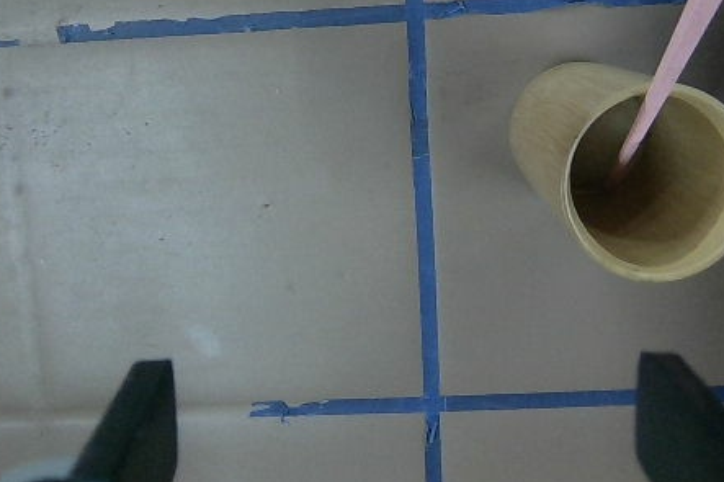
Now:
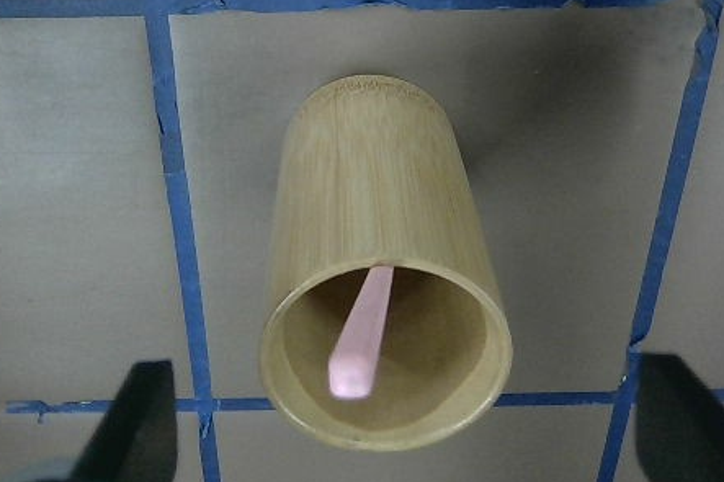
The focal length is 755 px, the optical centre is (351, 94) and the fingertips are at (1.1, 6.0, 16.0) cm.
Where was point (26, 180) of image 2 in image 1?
[301, 167]
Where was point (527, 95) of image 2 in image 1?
[707, 71]
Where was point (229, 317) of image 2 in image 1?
[459, 302]
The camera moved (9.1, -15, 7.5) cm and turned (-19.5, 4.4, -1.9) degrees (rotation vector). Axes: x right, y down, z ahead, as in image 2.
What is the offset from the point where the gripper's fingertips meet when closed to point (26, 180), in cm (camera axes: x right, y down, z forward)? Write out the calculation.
Same point in image 1: (301, 167)
Lens distortion: small
With the camera's turn undone = (301, 167) rotated by (19.5, -4.4, 1.9) degrees = (242, -97)
Shift in y = -97 - 180 = -277 px
Pixels from centre = -97 - 94 = -191 px
Depth = (focal length * move down - pixels from centre * move ahead) / shift = (755 * (-15) - (-191) * 7.5) / (-277) = (-11325 - (-1432.5)) / (-277) = -9892.5 / (-277) = 35.7 cm
Right of the camera = (x - centre x) * depth / focal length = (26 - 351) * 35.7 / 755 = -15.4 cm
Down from the camera = (y - centre y) * depth / focal length = (180 - 94) * 35.7 / 755 = 4.1 cm
Offset = (right, down, depth) - fingertips = (-15.4, 4.1, 35.7) - (1.1, 6.0, 16.0) = (-16.5, -1.9, 19.7) cm
Between the fingers? no
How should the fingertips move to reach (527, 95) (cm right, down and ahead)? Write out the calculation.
Same point in image 1: (707, 71)
Lens distortion: small
With the camera's turn undone = (707, 71) rotated by (19.5, -4.4, 1.9) degrees = (664, -182)
Shift in y = -182 - 95 = -277 px
Pixels from centre = -182 - 94 = -276 px
Depth = (focal length * move down - pixels from centre * move ahead) / shift = (755 * (-15) - (-276) * 7.5) / (-277) = (-11325 - (-2070)) / (-277) = -9255 / (-277) = 33.4 cm
Right of the camera = (x - centre x) * depth / focal length = (527 - 351) * 33.4 / 755 = 7.8 cm
Down from the camera = (y - centre y) * depth / focal length = (95 - 94) * 33.4 / 755 = 0.0 cm
Offset = (right, down, depth) - fingertips = (7.8, 0.0, 33.4) - (1.1, 6.0, 16.0) = (6.7, -6.0, 17.4) cm
Between the fingers? no
